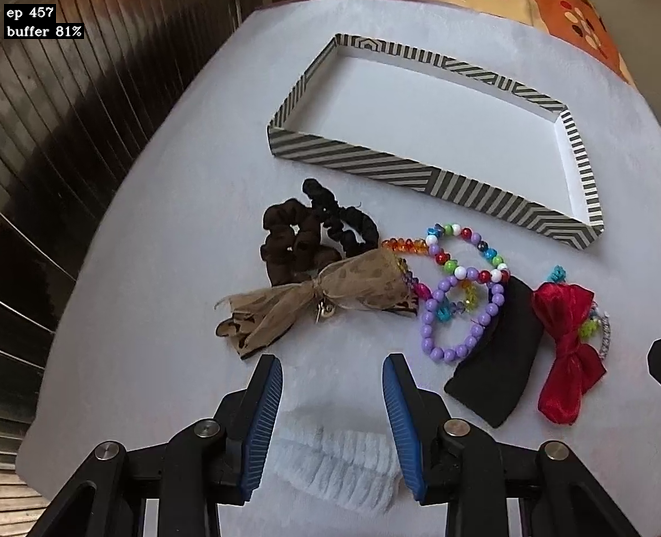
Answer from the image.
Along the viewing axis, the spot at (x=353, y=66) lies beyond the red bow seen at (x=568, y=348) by 187 millimetres.
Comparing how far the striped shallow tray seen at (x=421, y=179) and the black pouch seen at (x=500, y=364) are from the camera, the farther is the striped shallow tray.
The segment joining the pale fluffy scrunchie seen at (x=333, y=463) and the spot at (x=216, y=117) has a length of 347 millimetres.
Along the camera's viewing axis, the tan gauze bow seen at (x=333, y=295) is 220 millimetres out.
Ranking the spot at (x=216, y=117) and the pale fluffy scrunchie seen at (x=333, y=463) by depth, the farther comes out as the spot at (x=216, y=117).
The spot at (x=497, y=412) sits 189 millimetres from the camera.
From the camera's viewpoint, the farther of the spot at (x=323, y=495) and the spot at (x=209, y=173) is the spot at (x=209, y=173).
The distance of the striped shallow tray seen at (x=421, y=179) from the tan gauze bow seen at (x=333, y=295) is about 134 millimetres.
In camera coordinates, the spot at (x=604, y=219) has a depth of 304 millimetres.
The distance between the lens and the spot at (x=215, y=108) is 344 millimetres.
